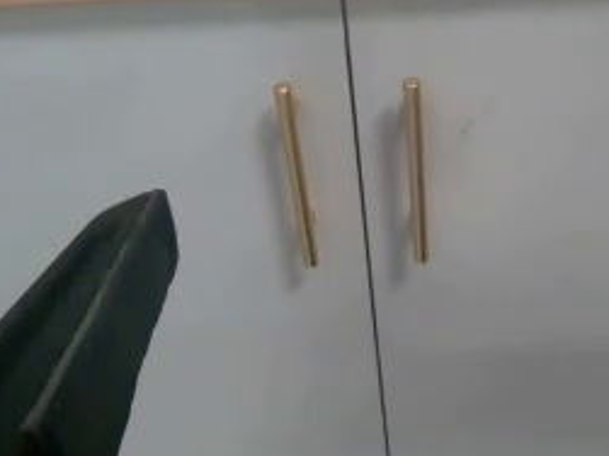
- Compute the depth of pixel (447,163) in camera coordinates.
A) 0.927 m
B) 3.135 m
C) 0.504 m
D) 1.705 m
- C
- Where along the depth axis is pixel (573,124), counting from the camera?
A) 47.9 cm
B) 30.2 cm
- A
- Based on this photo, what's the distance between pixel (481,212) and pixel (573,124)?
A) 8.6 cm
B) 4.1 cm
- A
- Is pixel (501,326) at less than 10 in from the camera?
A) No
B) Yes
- A
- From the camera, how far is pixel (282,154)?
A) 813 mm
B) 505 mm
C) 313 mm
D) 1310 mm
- B
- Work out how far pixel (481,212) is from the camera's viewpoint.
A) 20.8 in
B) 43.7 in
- A
